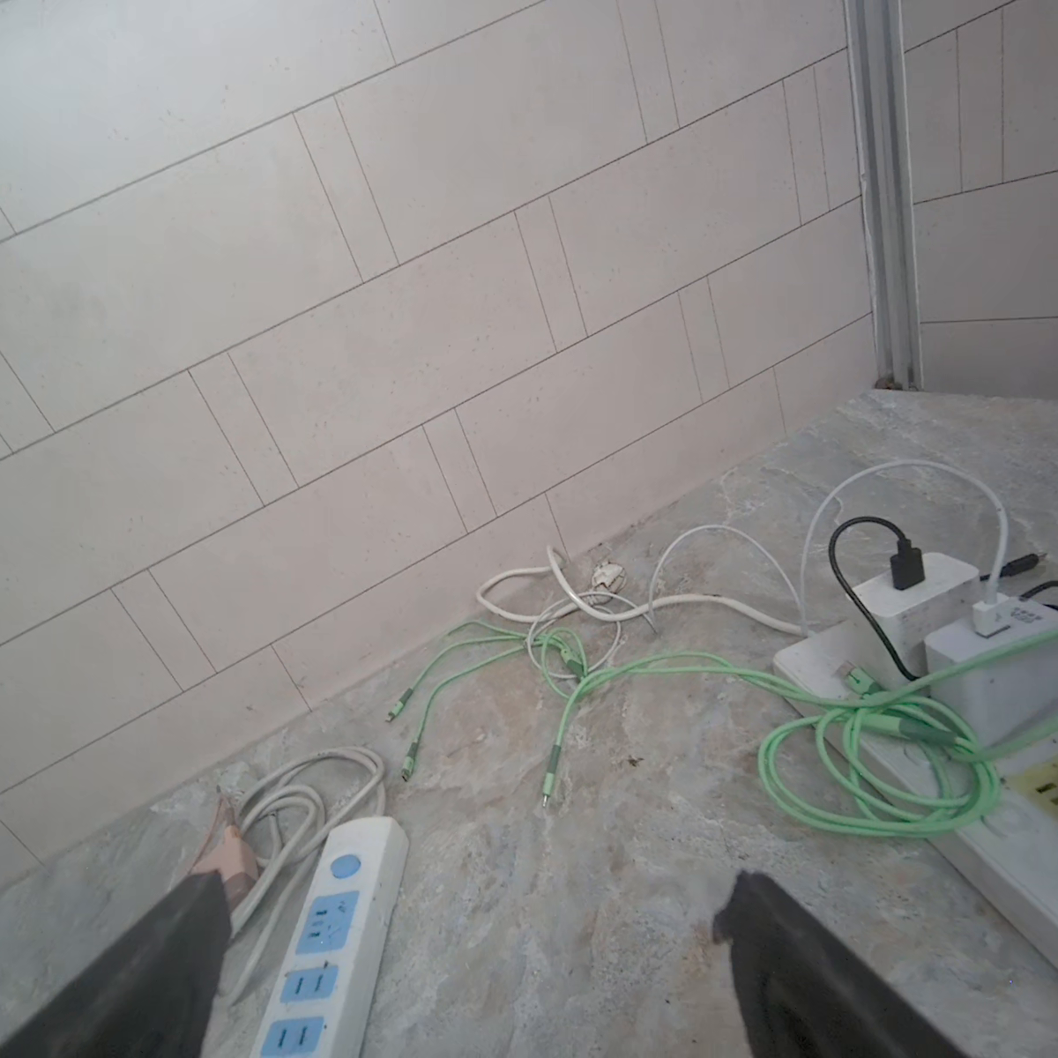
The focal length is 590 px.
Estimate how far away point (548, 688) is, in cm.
48.3
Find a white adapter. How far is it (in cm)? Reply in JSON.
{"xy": [999, 696], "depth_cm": 28.4}
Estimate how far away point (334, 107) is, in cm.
50.1
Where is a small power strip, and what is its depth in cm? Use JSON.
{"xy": [329, 975], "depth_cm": 31.6}
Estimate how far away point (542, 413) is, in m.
0.620
